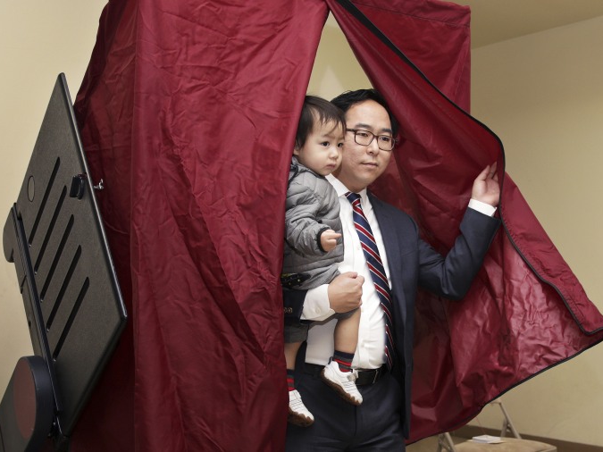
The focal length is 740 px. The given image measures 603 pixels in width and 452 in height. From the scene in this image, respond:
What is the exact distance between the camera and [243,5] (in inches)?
70.4

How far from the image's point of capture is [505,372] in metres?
2.03

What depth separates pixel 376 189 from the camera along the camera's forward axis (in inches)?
91.6

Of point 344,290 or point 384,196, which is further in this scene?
point 384,196

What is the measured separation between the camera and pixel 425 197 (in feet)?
7.13

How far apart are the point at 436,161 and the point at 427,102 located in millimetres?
195

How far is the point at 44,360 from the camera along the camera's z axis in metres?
1.73

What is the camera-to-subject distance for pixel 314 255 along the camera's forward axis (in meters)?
1.77

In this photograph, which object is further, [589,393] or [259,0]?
[589,393]

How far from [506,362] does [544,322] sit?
0.50 feet

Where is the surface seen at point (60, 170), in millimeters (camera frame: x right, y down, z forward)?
(-563, -130, 1731)

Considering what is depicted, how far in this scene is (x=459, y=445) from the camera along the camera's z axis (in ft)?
12.4

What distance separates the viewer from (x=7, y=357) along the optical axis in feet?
8.68

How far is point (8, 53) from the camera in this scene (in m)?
2.70

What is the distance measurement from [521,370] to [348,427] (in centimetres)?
52

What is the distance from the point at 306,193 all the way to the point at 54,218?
0.60m

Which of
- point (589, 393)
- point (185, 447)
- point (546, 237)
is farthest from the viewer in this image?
point (589, 393)

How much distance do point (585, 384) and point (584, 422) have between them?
9.6 inches

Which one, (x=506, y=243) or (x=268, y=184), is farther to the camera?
(x=506, y=243)

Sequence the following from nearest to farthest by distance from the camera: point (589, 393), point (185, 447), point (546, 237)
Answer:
1. point (185, 447)
2. point (546, 237)
3. point (589, 393)

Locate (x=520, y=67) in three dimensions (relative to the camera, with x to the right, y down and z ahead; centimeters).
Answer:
(155, -112, 522)

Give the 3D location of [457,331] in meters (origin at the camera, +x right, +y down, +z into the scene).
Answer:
(0.46, 0.31, 2.16)

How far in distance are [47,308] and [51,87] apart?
135 centimetres
